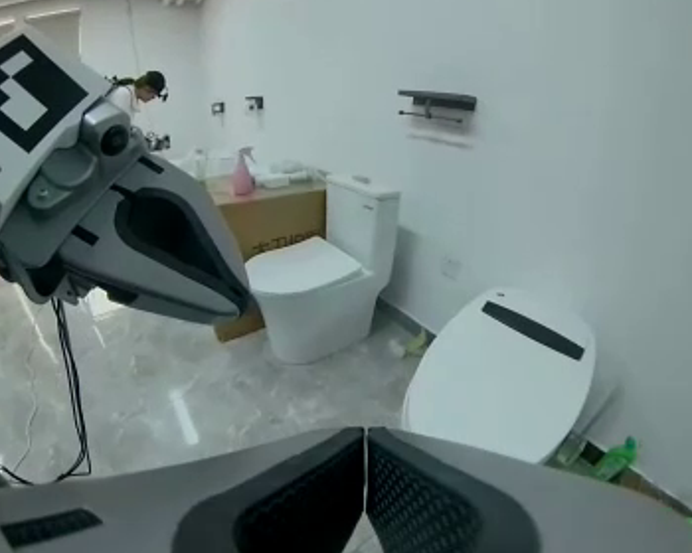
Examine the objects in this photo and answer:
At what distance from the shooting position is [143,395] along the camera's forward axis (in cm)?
108.5

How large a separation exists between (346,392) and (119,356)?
1114 mm

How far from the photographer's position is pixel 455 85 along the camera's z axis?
95.1 centimetres

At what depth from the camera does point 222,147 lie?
3244 mm

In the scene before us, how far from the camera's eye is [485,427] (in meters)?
0.546

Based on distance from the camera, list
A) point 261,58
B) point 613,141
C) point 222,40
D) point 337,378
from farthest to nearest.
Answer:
1. point 222,40
2. point 261,58
3. point 337,378
4. point 613,141

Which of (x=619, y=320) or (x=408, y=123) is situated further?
(x=408, y=123)

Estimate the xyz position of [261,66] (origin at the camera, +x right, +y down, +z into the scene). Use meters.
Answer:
(-0.672, -1.639, 2.043)

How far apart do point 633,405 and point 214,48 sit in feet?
14.691

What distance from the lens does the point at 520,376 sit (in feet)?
2.091

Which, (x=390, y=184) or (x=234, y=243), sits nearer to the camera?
(x=234, y=243)

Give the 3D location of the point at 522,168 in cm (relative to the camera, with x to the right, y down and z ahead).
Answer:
(57.3, -35.8, 85.5)

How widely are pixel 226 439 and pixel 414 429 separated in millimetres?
752

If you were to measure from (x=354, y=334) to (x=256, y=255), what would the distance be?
0.581 metres

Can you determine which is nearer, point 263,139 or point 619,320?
point 619,320

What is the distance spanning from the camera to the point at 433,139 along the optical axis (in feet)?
3.611

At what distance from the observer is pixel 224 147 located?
3180 millimetres

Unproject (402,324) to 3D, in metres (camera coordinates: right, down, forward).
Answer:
(0.298, 0.258, 1.553)

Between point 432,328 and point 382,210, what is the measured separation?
63.5 cm

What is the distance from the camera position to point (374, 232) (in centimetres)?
115.5

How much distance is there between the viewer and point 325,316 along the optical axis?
1.209 meters

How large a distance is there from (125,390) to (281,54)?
218.5 cm

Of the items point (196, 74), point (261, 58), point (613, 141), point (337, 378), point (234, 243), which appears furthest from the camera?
point (196, 74)
